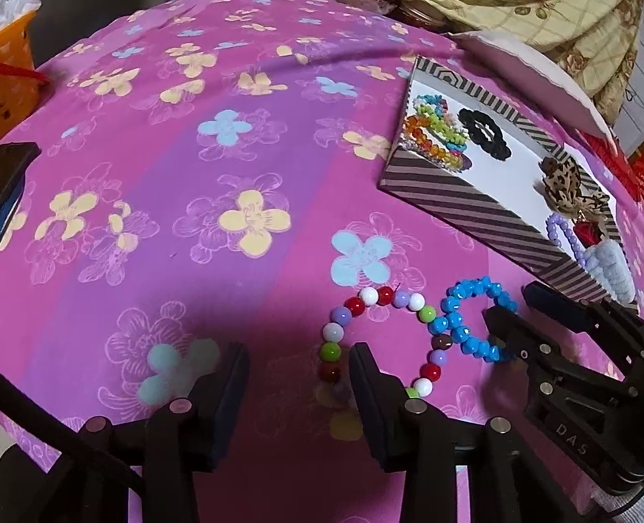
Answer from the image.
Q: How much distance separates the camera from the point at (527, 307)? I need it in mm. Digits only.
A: 178
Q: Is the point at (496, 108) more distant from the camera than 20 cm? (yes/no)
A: Yes.
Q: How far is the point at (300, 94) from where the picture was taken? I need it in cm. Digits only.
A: 23.0
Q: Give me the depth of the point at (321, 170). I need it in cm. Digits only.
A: 18.8
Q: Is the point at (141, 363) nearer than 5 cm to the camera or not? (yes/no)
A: No.
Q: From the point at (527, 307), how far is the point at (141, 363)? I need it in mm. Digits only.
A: 246
